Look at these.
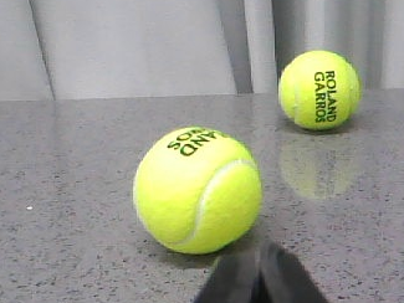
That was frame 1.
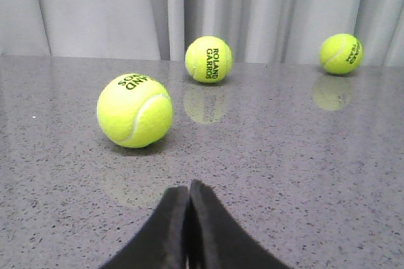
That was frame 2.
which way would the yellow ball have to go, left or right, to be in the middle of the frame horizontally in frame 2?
Right
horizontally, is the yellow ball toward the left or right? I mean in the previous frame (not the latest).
Right
